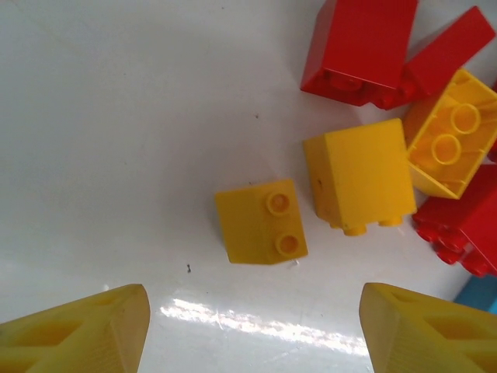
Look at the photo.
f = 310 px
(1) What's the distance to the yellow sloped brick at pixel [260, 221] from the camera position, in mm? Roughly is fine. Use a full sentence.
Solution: The image puts the yellow sloped brick at pixel [260, 221] at a depth of 118 millimetres.
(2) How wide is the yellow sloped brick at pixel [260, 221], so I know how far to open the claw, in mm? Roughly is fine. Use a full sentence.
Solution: The real-world width of the yellow sloped brick at pixel [260, 221] is close to 35 millimetres.
